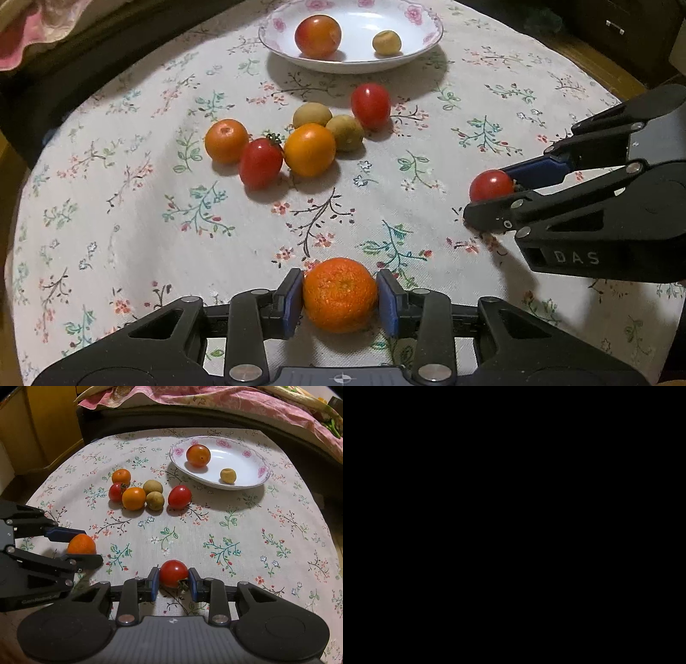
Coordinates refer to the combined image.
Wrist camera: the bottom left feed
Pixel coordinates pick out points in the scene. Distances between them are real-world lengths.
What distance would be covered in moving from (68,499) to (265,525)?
31.9 centimetres

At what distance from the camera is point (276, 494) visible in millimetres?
244

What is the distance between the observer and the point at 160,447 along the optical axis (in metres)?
0.327

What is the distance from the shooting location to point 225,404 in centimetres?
30.1

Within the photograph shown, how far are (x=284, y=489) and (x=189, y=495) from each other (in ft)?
0.660

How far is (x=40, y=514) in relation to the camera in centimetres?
14.0

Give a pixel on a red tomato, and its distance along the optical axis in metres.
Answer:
[173, 572], 0.132 metres

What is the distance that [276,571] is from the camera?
0.167 meters

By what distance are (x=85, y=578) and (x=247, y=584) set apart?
0.170m

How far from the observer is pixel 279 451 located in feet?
1.109

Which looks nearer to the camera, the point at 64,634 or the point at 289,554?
the point at 64,634

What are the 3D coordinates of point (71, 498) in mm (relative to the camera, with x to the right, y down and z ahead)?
(-175, -63, 232)

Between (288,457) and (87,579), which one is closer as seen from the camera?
(87,579)

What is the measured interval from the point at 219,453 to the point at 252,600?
0.314m

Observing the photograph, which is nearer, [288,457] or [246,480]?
[246,480]

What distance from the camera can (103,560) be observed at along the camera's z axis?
174mm

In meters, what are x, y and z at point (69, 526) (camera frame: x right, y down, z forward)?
(-0.158, -0.012, 0.207)

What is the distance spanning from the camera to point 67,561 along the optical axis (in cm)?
12.0
